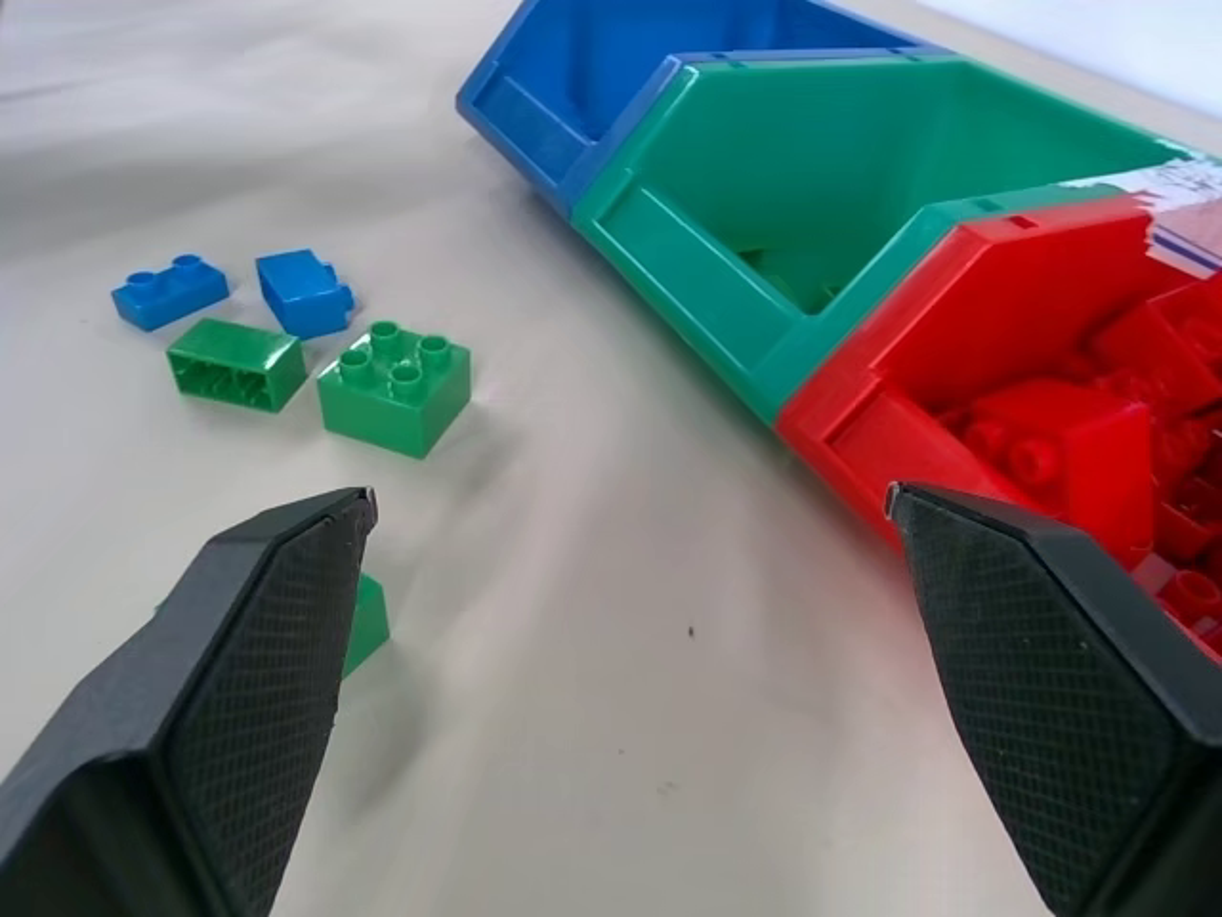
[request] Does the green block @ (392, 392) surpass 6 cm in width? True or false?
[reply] False.
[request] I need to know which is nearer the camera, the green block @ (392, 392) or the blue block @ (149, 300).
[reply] The green block.
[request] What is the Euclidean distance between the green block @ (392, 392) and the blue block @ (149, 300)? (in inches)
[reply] 3.8 in.
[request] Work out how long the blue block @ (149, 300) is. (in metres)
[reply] 0.033 m.
